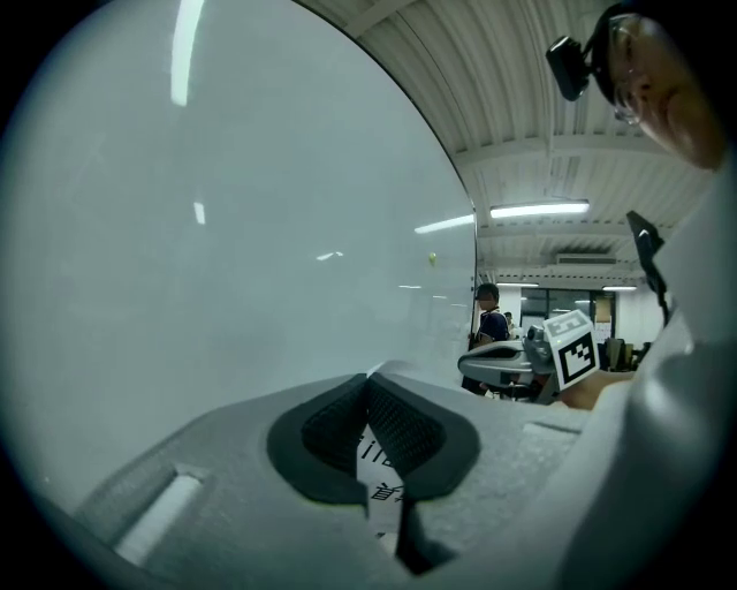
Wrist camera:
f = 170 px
> What's the camera's distance to the spot at (411, 159), in millimeters? No need to be exact. Number only.
285
> What's the camera's distance to the spot at (350, 217), in millimeters? No need to be exact. Number only.
187
> What's the camera's distance to the spot at (321, 164), in millimeters? No need to be exact. Number only.
156
> What's the camera's distance to the spot at (489, 231), in millimeters? No need to be exact. Number only.
2615
> What's the camera's distance to the spot at (451, 149), in millimeters? No need to be exact. Number only.
1426
